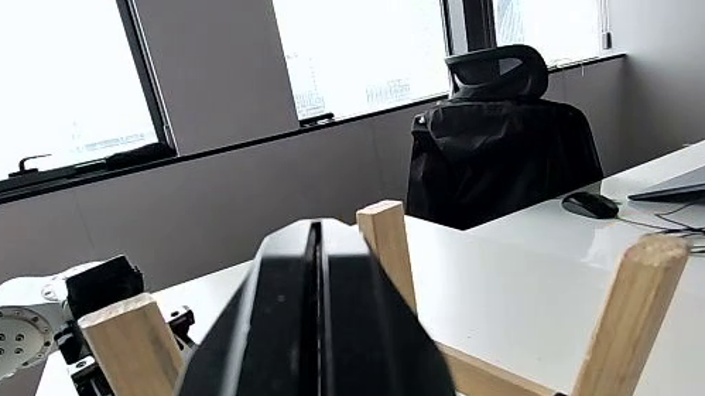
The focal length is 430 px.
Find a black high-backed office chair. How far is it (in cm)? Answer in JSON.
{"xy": [498, 147], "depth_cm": 98.5}
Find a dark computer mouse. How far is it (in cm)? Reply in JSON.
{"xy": [591, 205], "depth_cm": 81.3}
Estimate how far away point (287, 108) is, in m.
1.56
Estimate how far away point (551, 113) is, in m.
0.94
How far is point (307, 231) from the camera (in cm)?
9.2
